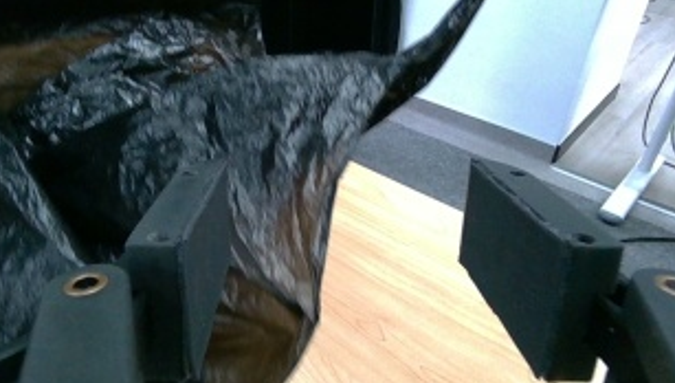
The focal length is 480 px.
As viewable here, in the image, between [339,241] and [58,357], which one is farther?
[339,241]

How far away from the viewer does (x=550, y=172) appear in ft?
5.892

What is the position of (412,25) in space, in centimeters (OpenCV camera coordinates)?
(30.3, -68.1, 194.8)

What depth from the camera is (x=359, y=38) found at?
1604 millimetres

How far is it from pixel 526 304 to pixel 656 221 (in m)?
1.826

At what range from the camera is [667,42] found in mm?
2945

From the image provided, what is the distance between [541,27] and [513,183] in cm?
180.9

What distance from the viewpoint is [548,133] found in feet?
6.096

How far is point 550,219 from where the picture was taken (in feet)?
0.255

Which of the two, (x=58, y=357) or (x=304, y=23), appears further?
(x=304, y=23)

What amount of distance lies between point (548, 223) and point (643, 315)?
0.060 feet

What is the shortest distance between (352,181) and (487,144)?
1.440 meters

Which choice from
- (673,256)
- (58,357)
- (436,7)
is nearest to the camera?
(58,357)

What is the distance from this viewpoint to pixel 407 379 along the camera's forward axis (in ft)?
1.358

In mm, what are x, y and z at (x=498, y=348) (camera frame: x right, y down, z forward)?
(142, 139, 442)

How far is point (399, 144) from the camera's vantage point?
1943mm

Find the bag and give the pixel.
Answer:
[170, 135]

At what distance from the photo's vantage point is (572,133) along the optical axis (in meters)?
1.919
